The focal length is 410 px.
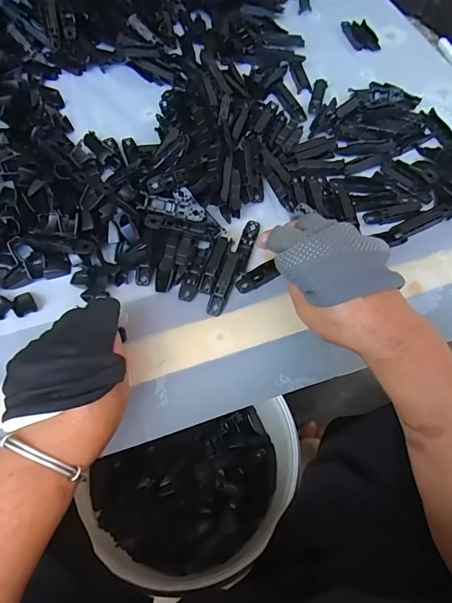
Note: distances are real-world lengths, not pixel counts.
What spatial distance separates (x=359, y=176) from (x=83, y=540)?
0.476 meters

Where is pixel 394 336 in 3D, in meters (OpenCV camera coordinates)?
(0.119, 0.025, 0.293)

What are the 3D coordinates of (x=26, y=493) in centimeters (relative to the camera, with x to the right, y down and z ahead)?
(-11.7, 11.3, 24.4)

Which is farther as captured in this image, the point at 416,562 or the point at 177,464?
the point at 177,464

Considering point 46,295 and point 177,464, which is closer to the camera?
point 46,295

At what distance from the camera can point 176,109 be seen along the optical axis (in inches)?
18.46

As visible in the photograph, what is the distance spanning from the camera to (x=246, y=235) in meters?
0.411

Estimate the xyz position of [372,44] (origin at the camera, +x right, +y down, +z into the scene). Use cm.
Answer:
(19.8, -34.7, 56.1)

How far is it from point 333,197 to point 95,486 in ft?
1.608

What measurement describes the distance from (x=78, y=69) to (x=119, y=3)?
4.50 inches

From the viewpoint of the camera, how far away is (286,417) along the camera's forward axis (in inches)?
21.36

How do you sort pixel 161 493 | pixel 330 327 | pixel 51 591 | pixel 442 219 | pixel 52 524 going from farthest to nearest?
pixel 161 493, pixel 442 219, pixel 51 591, pixel 330 327, pixel 52 524

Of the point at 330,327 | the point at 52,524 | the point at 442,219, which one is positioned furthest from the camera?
the point at 442,219

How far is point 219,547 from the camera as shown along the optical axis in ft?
1.738

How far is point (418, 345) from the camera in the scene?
0.293 m

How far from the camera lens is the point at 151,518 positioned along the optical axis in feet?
1.794

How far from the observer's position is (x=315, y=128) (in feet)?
1.568

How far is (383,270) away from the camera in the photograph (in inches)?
12.59

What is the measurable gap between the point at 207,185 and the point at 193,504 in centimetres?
41.3

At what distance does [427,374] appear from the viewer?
28.8 cm

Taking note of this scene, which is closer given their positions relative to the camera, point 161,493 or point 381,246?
point 381,246

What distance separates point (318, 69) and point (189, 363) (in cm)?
42.6

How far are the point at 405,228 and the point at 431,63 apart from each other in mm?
293
